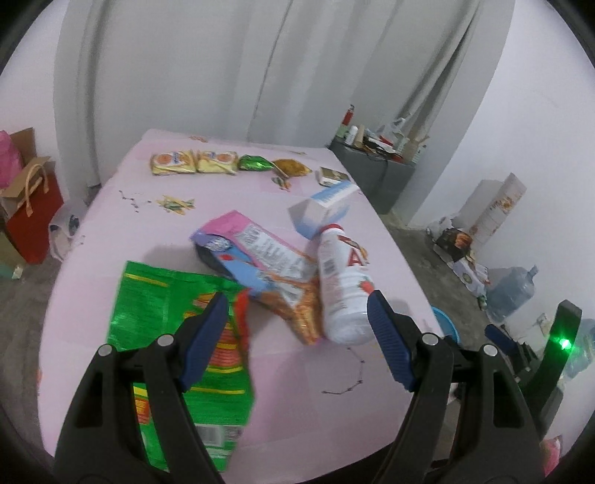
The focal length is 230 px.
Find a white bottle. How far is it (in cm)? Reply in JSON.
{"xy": [346, 283], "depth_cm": 23.4}
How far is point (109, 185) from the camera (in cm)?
33.0
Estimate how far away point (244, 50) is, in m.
0.672
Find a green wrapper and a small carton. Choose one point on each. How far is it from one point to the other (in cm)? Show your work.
Green wrapper: at (251, 164), depth ~ 48.3 cm
Small carton: at (327, 205), depth ~ 34.8 cm
Gap in the image plane ~ 18.7 cm
Depth gap = 48.3 - 34.8 = 13.5 cm
Total distance = sqrt(gap in the image plane**2 + depth gap**2) = sqrt(18.7**2 + 13.5**2) = 23.1 cm
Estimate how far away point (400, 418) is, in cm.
19.7
